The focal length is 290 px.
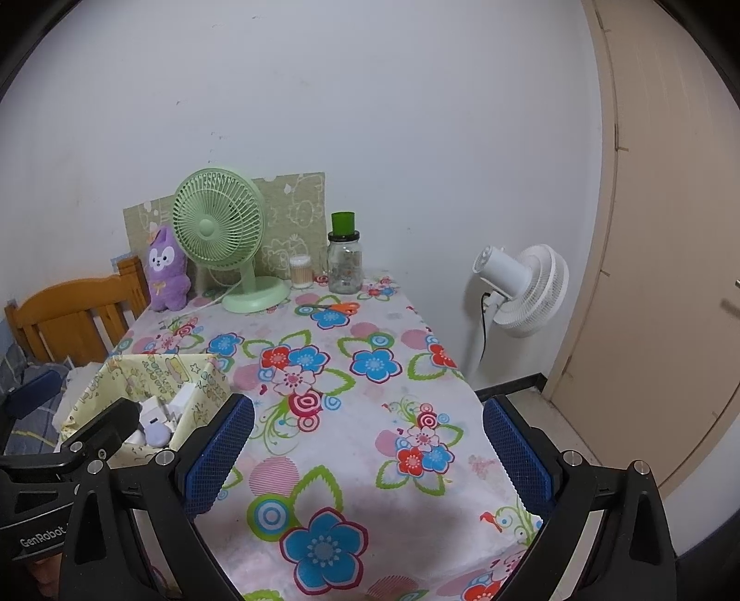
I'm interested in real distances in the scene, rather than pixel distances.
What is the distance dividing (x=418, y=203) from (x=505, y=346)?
0.72 m

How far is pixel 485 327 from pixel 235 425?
811 millimetres

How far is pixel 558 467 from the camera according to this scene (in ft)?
0.20

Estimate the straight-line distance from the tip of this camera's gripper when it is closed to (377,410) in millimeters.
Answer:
252

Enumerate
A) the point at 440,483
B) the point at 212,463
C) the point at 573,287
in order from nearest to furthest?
the point at 212,463 → the point at 440,483 → the point at 573,287

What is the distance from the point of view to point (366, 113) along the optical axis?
587 mm

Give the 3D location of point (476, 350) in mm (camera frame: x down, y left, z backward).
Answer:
(134, -430, -1061)

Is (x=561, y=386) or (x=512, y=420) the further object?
(x=561, y=386)

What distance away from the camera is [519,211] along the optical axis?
80.0cm

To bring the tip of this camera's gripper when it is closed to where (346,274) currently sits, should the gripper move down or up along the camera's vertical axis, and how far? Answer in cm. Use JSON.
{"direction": "up", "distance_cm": 13.2}

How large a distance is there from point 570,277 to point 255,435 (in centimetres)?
124.1

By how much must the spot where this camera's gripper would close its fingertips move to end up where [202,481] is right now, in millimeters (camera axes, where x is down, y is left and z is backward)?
(13, 50, 65)

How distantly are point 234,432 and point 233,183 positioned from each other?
49.0cm

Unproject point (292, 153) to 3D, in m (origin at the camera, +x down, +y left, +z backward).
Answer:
(-0.408, 0.186, -0.609)

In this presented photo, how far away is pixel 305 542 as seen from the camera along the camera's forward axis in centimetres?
20.6

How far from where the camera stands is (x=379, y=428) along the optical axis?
1.109 feet

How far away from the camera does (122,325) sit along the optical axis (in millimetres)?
666

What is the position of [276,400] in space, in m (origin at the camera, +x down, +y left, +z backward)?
(0.118, 0.129, -0.378)

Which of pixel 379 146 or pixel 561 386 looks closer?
pixel 379 146

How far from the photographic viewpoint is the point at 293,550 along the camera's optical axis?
19.6cm

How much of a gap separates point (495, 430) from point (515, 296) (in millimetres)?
733

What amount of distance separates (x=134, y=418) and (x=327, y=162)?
69.6 centimetres

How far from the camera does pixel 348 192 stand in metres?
0.69

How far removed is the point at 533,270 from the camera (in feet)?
2.29

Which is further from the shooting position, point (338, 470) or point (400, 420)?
point (400, 420)

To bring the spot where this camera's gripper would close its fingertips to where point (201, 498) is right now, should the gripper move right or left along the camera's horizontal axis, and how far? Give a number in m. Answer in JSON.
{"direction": "left", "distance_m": 0.050}

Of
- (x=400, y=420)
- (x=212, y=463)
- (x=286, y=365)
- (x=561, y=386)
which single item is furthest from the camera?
(x=561, y=386)
